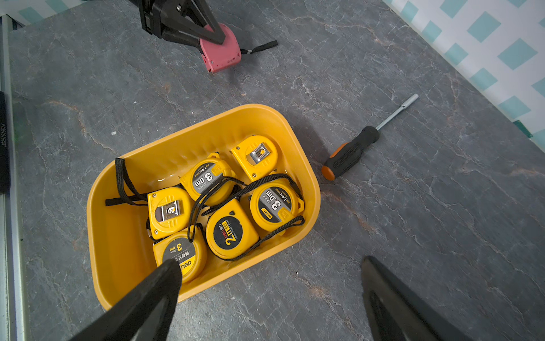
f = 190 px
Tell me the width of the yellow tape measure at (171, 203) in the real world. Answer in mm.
Something like 52 mm.

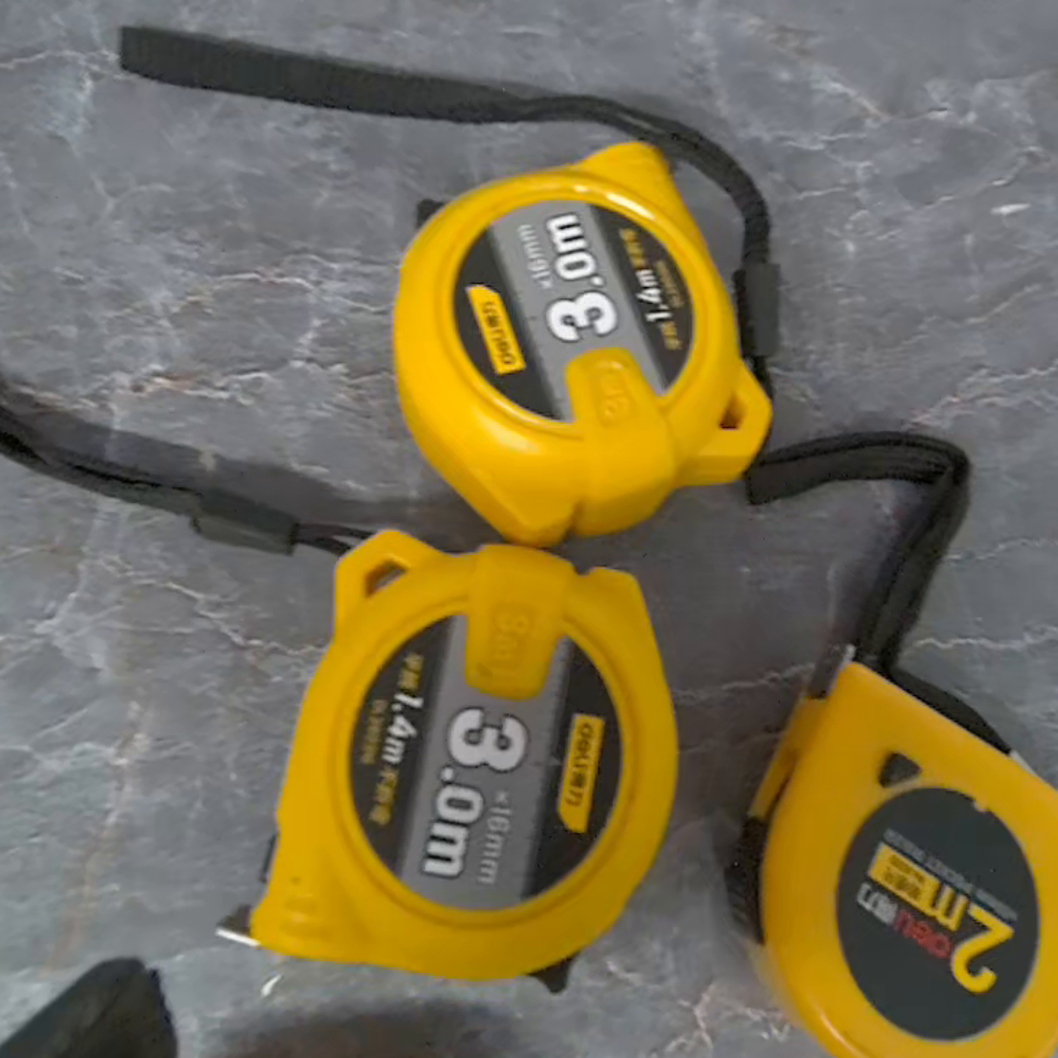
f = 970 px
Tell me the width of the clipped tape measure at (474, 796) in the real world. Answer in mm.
Something like 57 mm.

